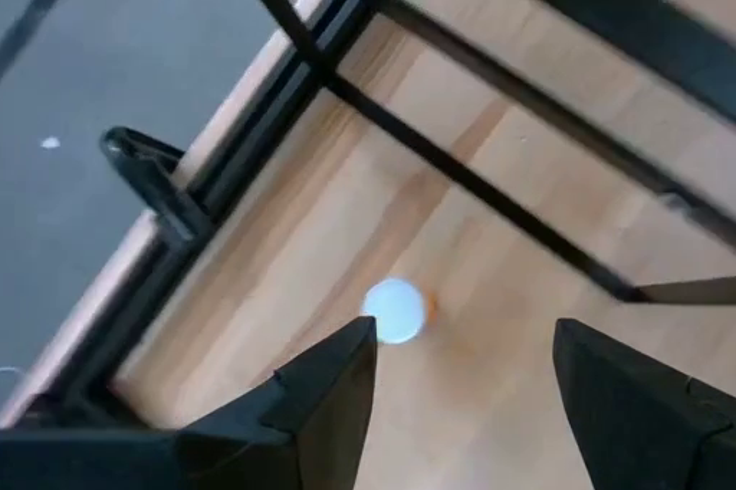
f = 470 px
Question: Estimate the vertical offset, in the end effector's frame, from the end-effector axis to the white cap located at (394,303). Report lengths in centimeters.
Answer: down: 2.7

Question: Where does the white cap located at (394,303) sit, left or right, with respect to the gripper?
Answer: left

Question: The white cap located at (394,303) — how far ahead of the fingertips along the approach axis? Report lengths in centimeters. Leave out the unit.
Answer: 7.7

